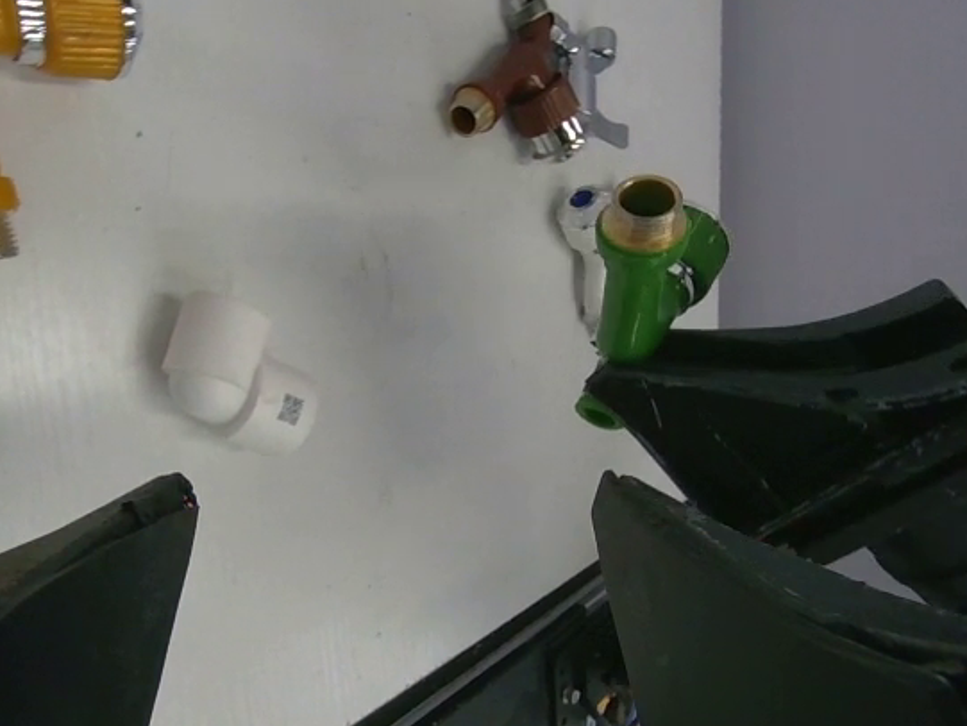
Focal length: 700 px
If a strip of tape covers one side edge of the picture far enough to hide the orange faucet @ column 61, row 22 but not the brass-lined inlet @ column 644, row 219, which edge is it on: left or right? Left.
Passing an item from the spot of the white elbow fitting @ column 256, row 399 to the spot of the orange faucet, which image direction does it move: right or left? Left.
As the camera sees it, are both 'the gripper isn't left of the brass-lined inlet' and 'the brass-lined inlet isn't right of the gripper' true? No.
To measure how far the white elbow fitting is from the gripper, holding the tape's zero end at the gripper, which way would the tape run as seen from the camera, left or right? Left.
